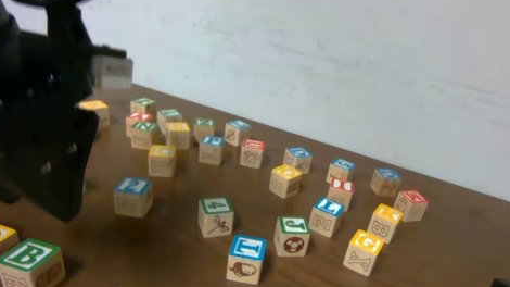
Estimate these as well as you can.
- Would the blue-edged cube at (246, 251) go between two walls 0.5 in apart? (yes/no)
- no
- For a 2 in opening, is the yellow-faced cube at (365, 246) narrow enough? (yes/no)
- yes
